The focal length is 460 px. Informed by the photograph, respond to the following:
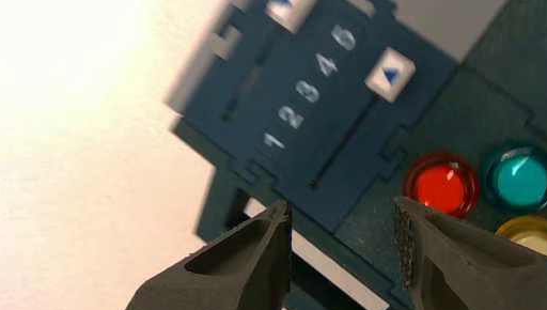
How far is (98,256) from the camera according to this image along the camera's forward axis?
14.96 inches

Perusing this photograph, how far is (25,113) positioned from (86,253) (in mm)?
122

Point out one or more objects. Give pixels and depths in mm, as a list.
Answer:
- red button [441,186]: 197 mm

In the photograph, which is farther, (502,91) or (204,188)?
(204,188)

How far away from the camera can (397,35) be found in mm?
203

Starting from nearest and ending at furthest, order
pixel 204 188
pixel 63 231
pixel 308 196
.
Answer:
pixel 308 196, pixel 204 188, pixel 63 231

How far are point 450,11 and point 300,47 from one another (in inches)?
2.73

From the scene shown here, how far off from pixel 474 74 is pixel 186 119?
5.56 inches

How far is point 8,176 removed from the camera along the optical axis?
398 millimetres

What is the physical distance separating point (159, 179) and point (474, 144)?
23.4cm

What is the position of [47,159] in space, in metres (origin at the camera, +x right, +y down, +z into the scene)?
(-0.178, 0.004, 0.384)

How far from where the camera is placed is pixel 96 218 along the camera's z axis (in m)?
0.38

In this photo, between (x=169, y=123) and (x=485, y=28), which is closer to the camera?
(x=485, y=28)

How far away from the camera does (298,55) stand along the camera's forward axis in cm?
21.9

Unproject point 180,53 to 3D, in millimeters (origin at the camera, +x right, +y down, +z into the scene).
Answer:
(-66, -72, 335)

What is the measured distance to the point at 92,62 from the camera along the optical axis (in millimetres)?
359

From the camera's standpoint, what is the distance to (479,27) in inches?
7.55

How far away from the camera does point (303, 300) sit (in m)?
0.23
